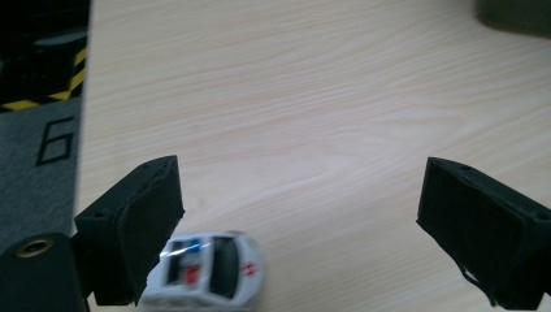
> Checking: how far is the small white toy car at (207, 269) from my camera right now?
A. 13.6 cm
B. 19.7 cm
A.
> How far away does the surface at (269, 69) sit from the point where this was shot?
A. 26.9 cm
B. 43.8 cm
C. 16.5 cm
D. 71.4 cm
A.
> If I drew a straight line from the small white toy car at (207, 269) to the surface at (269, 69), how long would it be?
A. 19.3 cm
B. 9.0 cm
A.
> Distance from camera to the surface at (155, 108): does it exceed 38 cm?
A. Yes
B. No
B.
